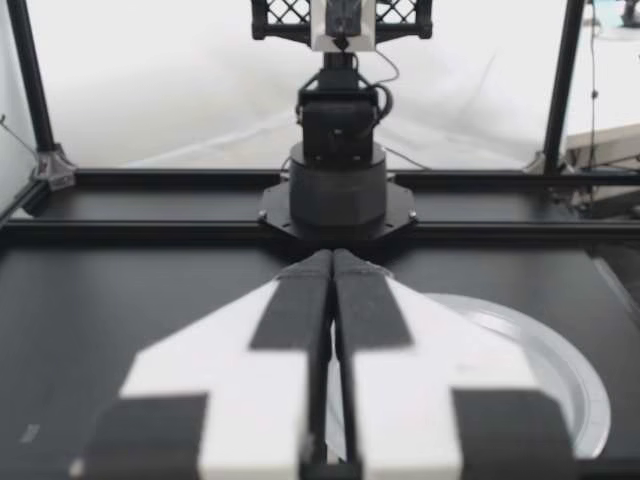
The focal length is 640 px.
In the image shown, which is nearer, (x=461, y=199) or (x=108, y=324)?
(x=108, y=324)

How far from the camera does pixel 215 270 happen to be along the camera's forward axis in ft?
2.398

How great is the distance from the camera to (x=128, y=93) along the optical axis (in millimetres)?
1011

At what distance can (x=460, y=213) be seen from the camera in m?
0.863

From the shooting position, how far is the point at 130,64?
0.994 m

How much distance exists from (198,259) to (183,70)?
0.414 metres

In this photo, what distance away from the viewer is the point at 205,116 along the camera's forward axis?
107.5 cm

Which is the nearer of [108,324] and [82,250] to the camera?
[108,324]

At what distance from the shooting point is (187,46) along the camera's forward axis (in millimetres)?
1015

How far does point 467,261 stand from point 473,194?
0.631 feet

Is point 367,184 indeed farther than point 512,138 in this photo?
No

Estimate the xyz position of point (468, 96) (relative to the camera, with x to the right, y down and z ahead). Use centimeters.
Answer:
(20.7, -22.6, 102.7)

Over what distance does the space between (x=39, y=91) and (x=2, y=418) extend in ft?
1.767

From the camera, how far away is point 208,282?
2.323ft

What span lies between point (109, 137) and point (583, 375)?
80.4 centimetres

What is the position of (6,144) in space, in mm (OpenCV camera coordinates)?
(-446, -123, 851)

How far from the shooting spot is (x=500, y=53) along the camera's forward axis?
0.974 meters

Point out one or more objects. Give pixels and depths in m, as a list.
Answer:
- plate (561, 361): 0.566 m
